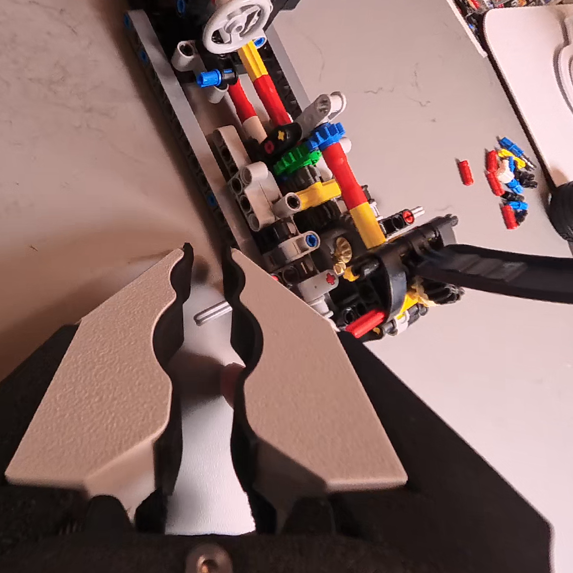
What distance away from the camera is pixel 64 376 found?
74 mm

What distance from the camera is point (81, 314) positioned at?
0.414ft

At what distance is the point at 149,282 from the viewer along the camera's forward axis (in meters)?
0.106

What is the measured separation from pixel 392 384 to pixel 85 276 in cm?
10.4

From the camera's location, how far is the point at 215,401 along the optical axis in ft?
0.485

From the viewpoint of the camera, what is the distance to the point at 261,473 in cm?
7.3

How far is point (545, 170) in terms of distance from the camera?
0.336 meters

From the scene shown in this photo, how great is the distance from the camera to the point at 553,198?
1.050ft

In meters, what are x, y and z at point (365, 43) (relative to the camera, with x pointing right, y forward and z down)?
(0.042, 0.252, -0.143)

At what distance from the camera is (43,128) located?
13.2 cm

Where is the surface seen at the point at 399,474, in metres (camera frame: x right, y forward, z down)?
(0.017, 0.069, 0.030)

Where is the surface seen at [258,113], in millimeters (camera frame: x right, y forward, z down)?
(-15, 183, -78)

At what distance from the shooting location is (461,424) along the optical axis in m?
0.222

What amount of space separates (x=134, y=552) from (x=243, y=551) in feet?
0.046
